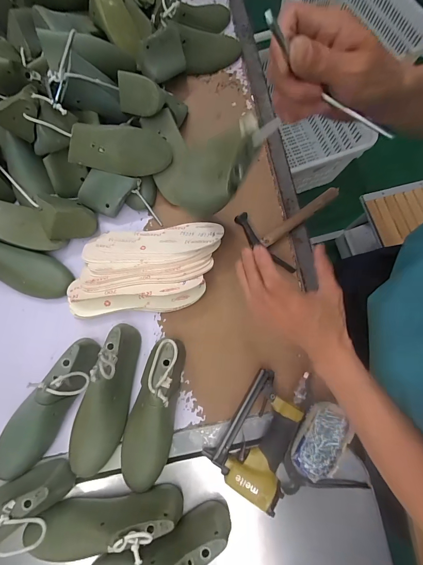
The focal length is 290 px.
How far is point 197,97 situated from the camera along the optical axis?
2.286 ft

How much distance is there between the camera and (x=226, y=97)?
0.704 metres

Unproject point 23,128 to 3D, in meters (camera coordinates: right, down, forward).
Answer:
(-0.347, -0.284, 0.537)

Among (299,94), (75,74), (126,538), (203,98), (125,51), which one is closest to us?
(299,94)

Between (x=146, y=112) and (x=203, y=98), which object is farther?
(x=203, y=98)

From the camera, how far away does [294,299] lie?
1.030 ft

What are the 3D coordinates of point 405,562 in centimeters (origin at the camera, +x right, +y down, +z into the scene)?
(59.9, 86.2, 89.9)

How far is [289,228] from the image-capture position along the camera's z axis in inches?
23.63

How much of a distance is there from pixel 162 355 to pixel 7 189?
46.2cm

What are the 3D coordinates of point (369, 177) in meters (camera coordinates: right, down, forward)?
(0.731, -0.485, 1.347)

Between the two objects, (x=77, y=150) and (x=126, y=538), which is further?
(x=77, y=150)

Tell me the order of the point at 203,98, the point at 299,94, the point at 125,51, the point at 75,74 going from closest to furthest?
1. the point at 299,94
2. the point at 75,74
3. the point at 125,51
4. the point at 203,98

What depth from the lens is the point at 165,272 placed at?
1.813 ft

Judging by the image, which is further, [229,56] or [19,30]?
[229,56]

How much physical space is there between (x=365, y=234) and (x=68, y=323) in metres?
1.092

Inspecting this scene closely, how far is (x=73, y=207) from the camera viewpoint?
0.562 metres

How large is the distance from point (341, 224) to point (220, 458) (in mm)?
1280

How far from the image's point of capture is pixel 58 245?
583 mm

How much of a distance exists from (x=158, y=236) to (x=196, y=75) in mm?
426

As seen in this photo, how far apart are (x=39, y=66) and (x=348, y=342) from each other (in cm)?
79.3

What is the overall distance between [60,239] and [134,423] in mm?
382

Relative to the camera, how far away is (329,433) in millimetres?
520

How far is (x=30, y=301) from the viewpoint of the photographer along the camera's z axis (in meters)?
0.578
